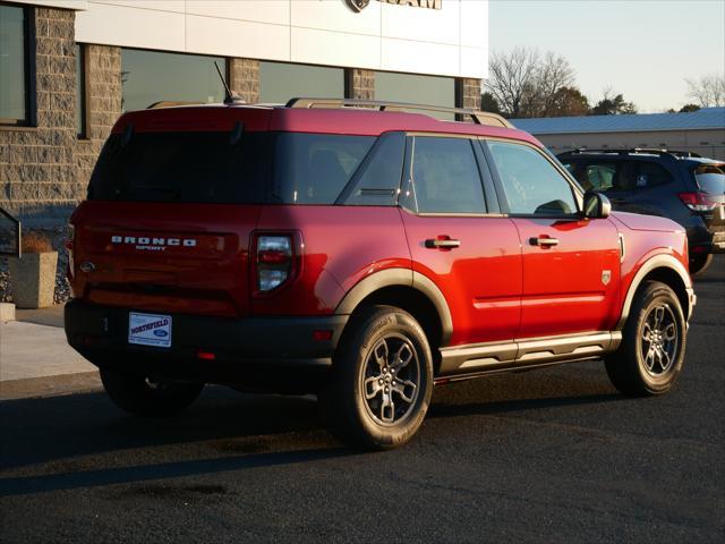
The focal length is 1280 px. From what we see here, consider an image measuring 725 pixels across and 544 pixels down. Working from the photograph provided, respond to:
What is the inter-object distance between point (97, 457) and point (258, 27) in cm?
1921

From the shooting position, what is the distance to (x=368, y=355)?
739 centimetres

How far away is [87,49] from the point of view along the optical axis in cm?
2273

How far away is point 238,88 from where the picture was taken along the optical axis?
2544 centimetres

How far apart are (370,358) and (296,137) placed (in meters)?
1.36

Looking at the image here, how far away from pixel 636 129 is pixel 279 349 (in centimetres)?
6501

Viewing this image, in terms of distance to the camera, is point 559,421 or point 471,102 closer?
point 559,421

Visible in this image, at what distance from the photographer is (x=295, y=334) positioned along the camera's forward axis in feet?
23.1

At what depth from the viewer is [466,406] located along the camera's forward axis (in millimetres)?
9164

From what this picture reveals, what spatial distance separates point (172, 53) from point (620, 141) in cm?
5059

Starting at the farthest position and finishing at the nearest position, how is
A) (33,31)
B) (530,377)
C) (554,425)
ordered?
(33,31)
(530,377)
(554,425)

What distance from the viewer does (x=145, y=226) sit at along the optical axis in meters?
7.39

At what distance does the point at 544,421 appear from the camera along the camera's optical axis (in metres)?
8.63

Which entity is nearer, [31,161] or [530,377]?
[530,377]

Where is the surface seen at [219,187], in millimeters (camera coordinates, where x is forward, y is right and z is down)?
(7305, -817, -481)

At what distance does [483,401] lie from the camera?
9367mm

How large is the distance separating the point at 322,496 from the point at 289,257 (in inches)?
53.3

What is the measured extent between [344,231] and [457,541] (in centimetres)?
219

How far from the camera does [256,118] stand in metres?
7.35

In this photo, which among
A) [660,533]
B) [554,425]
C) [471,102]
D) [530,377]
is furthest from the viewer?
[471,102]

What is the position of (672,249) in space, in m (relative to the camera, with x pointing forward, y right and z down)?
(9.79, 2.37, -0.17)

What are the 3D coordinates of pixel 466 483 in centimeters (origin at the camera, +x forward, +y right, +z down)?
(680, 55, 112)
